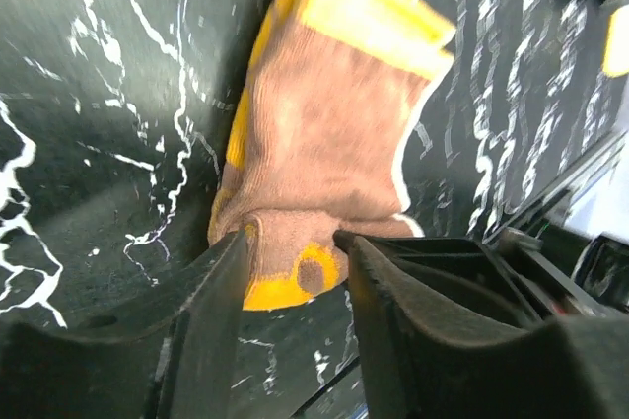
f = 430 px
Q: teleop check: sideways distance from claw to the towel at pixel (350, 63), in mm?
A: 26 mm right
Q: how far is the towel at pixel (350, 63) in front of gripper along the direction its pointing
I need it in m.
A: 0.100 m
